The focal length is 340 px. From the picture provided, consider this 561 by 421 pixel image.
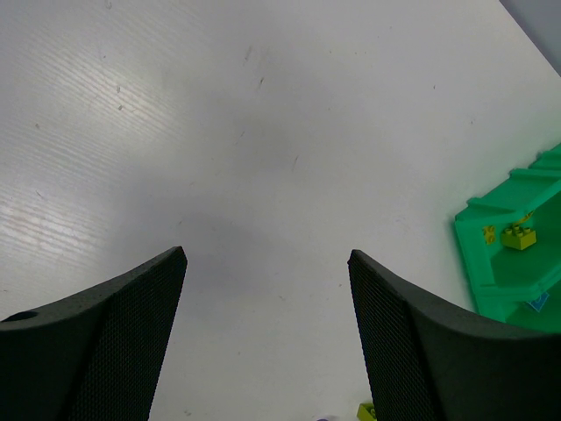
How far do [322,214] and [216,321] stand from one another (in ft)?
0.54

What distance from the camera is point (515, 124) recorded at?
48.2 cm

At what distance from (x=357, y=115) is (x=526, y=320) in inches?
17.17

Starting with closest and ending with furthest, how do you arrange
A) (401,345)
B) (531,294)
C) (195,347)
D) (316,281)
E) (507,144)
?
(401,345)
(195,347)
(316,281)
(531,294)
(507,144)

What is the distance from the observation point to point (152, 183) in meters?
0.32

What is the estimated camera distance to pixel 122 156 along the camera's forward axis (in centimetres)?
30.5

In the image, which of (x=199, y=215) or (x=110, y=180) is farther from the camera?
(x=199, y=215)

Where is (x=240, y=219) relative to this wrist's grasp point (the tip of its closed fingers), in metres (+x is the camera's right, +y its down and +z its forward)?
(-0.034, -0.011, 0.207)

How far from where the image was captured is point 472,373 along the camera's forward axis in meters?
0.06

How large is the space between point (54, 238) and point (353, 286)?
27.4cm

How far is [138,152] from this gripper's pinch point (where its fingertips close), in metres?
0.21

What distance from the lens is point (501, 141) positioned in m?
0.48

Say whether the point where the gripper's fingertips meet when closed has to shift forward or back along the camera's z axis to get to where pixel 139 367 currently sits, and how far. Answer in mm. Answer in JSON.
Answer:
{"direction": "back", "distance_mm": 46}

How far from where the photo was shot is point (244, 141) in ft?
1.13

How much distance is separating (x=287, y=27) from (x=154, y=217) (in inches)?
8.95

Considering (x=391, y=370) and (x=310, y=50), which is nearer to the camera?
(x=391, y=370)

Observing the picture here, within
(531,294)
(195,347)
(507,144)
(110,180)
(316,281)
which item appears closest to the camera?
(110,180)

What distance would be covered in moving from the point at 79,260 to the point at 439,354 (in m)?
0.32

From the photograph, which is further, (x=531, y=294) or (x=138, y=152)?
(x=531, y=294)

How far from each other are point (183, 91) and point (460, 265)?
0.43 meters

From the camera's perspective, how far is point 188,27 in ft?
1.00

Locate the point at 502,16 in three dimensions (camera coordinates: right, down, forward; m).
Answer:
(0.288, -0.254, 0.438)

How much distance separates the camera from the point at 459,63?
0.43 m

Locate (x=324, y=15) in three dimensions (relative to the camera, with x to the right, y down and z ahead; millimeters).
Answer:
(47, -204, 351)

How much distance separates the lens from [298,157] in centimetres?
36.8

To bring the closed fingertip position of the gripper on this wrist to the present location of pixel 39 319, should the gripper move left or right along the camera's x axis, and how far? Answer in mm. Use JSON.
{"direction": "left", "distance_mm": 44}

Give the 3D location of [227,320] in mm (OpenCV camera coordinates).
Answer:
(-56, 117, 371)
